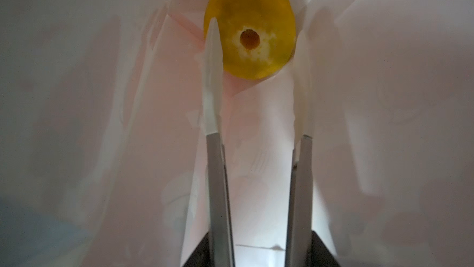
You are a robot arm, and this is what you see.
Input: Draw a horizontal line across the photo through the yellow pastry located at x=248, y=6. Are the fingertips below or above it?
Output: Below
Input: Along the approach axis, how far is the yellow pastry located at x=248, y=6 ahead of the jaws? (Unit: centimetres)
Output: 10.4
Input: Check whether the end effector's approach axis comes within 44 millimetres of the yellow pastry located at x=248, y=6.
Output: No
